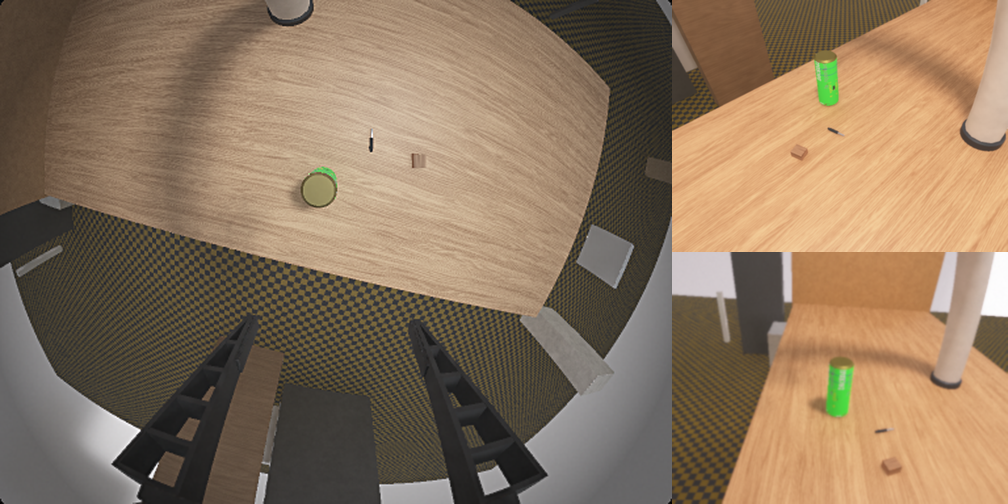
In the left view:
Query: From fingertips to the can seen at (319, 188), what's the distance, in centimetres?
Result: 27.2 centimetres in a straight line.
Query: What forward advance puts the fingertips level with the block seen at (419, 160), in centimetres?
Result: 39.1 centimetres along the approach axis.
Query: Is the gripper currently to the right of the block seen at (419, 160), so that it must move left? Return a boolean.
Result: False
